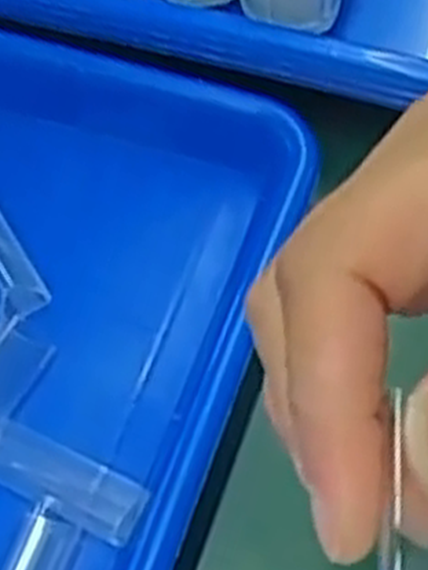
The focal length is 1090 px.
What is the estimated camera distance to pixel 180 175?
40.4cm

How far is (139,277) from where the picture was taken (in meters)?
0.387

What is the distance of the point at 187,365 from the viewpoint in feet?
1.214

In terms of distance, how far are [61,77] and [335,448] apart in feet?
0.927

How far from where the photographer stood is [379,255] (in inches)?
6.38

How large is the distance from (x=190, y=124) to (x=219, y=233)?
0.043 metres

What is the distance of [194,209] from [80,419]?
90 millimetres

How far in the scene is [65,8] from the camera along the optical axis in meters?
0.411

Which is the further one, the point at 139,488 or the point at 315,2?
the point at 315,2

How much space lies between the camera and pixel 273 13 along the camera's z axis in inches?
16.41

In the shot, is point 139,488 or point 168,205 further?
point 168,205

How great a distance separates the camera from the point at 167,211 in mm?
397

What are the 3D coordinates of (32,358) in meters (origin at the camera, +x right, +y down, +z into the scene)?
(-0.059, 0.024, 0.366)

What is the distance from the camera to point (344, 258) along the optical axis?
0.528ft

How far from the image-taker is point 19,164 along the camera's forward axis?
40.9cm

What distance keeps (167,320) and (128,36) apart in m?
0.112

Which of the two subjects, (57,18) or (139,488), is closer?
(139,488)

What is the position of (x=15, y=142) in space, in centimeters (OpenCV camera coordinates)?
(-7.5, -5.4, 41.5)

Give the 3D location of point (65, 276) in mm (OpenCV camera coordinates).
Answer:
(-52, -3, 386)

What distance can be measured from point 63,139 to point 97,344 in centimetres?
9.2

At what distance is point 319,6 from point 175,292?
12.5 cm
